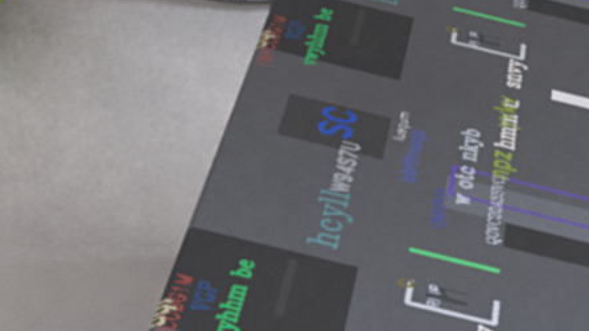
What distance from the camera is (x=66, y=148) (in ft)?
1.460

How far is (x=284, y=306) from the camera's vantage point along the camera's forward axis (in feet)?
0.792

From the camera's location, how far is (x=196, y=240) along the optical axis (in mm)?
250

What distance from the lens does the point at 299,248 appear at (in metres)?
0.253

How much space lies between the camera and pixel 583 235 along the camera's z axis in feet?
0.883
